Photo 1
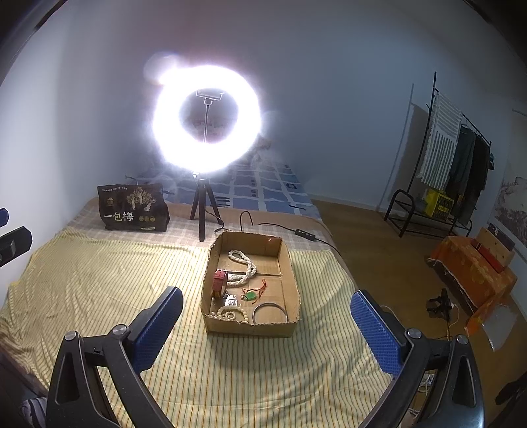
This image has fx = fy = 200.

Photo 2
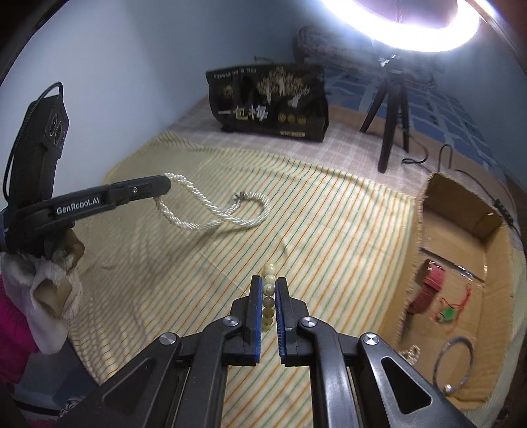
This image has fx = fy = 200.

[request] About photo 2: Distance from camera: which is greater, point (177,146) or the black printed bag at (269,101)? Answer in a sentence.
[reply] For point (177,146) versus the black printed bag at (269,101), the deeper object is point (177,146).
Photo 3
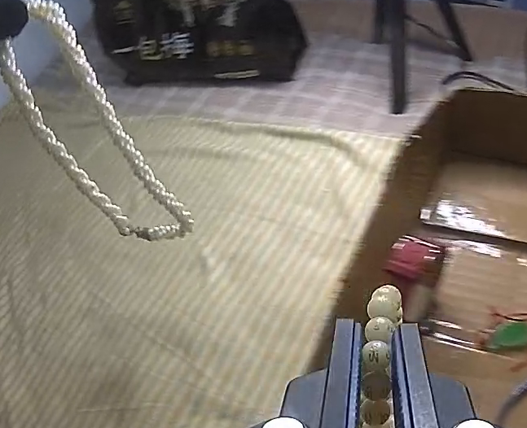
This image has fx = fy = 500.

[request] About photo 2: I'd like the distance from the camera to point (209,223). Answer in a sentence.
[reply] The z-distance from the camera to point (209,223) is 10.7 in.
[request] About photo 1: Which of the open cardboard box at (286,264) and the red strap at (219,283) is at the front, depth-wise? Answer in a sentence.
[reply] Weighing the open cardboard box at (286,264) against the red strap at (219,283) for camera distance, the nearer is the red strap.
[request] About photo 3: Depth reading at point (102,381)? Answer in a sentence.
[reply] Point (102,381) lies at roughly 13.3 in from the camera.
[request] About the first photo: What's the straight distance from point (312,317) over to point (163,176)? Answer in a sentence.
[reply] distance from point (312,317) to point (163,176) is roughly 41.2 in
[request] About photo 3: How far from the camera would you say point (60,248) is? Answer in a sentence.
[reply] The depth at point (60,248) is 17.2 in.
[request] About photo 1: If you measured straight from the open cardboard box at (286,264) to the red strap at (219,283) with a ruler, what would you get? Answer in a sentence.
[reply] The distance from the open cardboard box at (286,264) to the red strap at (219,283) is 6.6 in.
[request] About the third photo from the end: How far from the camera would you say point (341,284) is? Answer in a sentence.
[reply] From the lens, point (341,284) is about 19.1 in away.
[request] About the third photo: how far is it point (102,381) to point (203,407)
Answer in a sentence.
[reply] The actual distance between point (102,381) and point (203,407) is close to 3.3 in.
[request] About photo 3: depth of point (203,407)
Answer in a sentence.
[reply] Relative to the camera, point (203,407) sits at a depth of 12.0 in.
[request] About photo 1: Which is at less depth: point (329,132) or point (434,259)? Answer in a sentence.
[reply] In the depth comparison of point (329,132) and point (434,259), the closer one is point (434,259).
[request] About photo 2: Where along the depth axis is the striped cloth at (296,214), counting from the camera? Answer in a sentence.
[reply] The distance from the camera to the striped cloth at (296,214) is 10.2 in.
